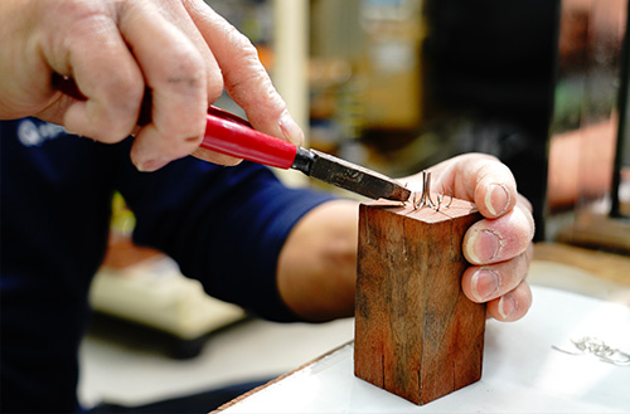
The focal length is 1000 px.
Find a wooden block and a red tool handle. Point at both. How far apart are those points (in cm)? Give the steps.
Wooden block: at (415, 302), depth: about 46.6 cm
Red tool handle: at (219, 134), depth: about 43.9 cm
Gap in the image plane: about 11.7 cm
Depth gap = 46.6 - 43.9 = 2.7 cm
Total distance = sqrt(gap in the image plane^2 + depth gap^2) = sqrt(11.7^2 + 2.7^2) = 12.0 cm
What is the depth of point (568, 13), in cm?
64.0
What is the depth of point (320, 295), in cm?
64.5
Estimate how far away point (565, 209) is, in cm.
66.7
